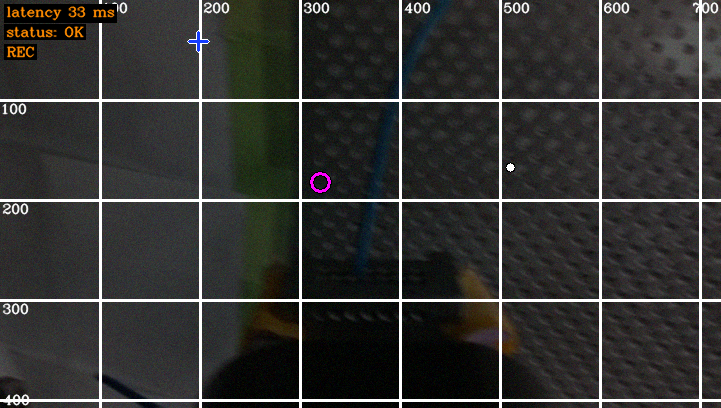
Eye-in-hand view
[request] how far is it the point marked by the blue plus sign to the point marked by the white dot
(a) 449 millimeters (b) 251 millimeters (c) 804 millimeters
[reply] b
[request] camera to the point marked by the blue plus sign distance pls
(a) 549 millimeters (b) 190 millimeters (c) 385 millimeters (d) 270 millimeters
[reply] c
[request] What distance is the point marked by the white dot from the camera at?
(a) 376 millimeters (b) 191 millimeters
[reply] a
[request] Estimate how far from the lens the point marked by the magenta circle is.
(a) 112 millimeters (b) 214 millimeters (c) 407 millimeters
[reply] c
